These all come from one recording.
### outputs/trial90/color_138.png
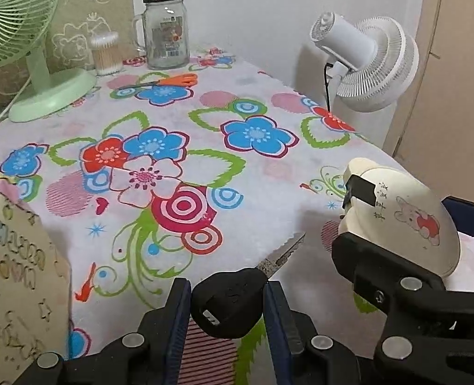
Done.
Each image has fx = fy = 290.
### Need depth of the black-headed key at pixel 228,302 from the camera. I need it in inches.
Approximately 4.6 inches.

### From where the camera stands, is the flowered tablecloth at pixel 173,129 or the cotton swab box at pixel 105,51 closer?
The flowered tablecloth, it seems.

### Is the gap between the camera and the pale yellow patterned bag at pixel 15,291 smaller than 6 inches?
Yes.

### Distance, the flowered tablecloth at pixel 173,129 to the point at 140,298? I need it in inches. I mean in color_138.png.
Around 8.0 inches, point to point.

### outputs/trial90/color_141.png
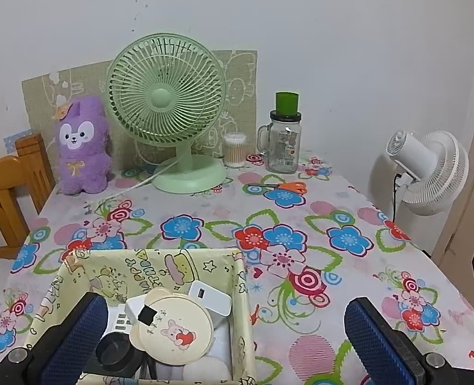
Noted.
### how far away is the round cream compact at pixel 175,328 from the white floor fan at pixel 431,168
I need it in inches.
It comes to 33.2 inches.

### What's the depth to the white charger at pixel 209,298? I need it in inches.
10.7 inches.

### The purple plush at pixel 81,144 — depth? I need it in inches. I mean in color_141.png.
The purple plush at pixel 81,144 sits about 22.1 inches away.

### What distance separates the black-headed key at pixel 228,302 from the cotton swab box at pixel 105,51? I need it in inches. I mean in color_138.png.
Straight line: 20.0 inches.

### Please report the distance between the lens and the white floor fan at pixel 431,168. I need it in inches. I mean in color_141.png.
Roughly 28.8 inches from the viewpoint.

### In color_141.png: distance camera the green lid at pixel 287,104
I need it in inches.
Depth: 24.0 inches.

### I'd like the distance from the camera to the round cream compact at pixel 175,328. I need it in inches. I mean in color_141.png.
About 9.6 inches.

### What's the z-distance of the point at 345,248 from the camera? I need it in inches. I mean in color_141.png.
17.2 inches.

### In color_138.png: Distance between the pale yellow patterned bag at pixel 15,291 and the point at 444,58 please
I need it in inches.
They're about 50.6 inches apart.

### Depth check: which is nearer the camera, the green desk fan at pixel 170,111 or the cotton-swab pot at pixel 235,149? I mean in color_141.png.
I'd say the green desk fan.

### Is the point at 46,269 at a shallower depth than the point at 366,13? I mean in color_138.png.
Yes.

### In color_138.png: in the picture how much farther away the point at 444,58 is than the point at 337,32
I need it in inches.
It's 9.3 inches farther away.

